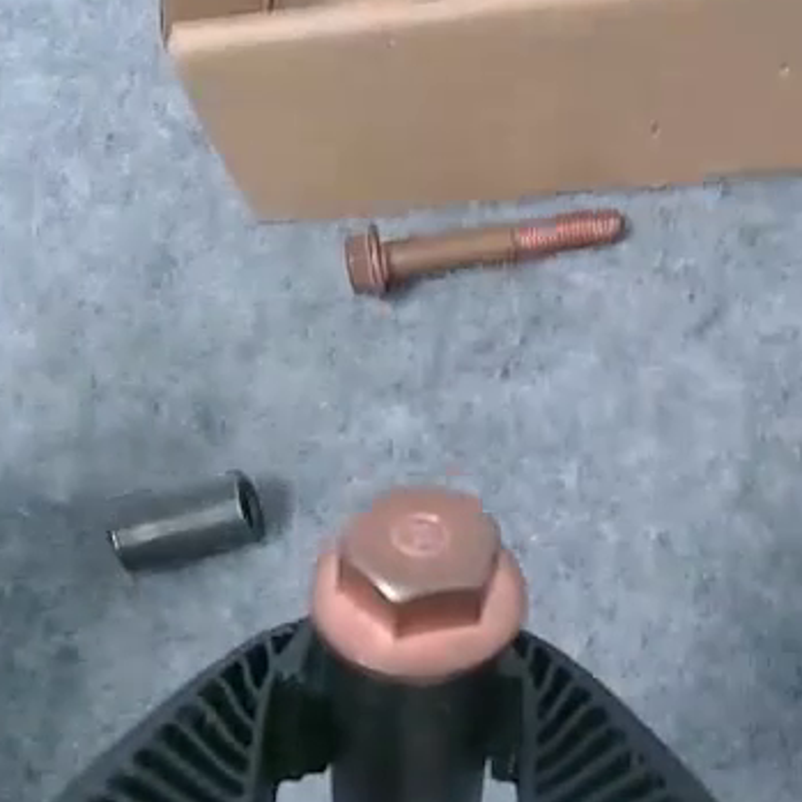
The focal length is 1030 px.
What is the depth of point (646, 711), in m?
0.237
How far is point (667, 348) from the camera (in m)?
0.272
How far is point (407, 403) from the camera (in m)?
0.278
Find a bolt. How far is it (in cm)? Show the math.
Position in the image: (378, 263)
Opposite edges: (345, 263), (607, 244)
Apparent span = sqrt((607 - 345)**2 + (263 - 244)**2) = 263 px
Physical span ~ 7.2 cm
Depth = focal length * physical span / apparent span = 1030 * 7.2 / 263 = 28.2 cm
